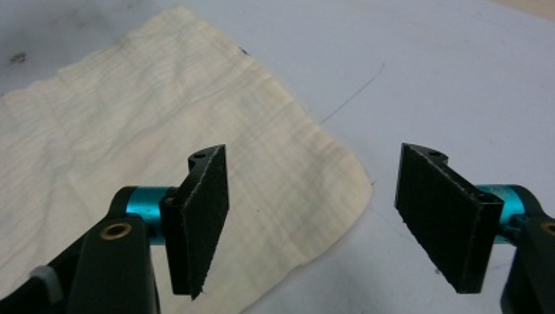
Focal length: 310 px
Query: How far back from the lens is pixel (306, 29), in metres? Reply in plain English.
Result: Pixel (306, 29) has a depth from the camera of 0.270 m.
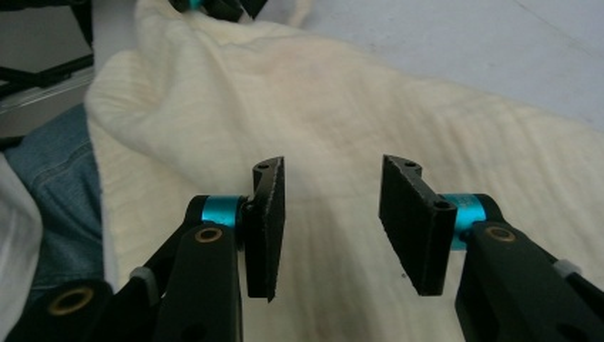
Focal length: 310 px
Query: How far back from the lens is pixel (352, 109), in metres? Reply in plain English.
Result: Pixel (352, 109) has a depth from the camera of 0.164 m.
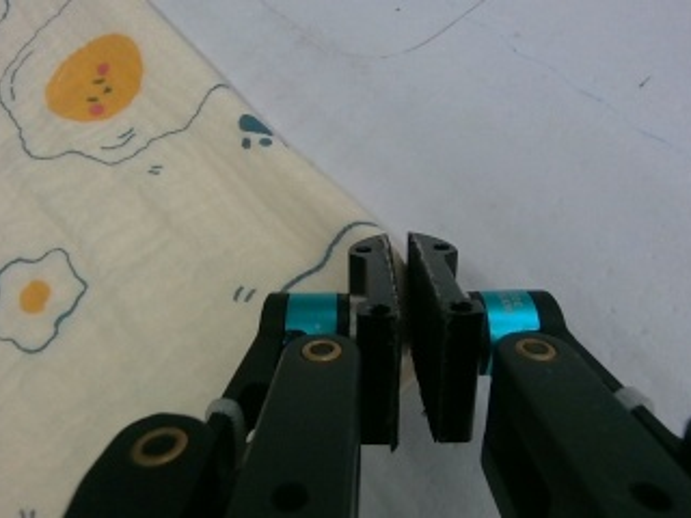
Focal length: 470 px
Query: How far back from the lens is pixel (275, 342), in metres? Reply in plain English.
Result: Pixel (275, 342) has a depth from the camera of 0.080 m.
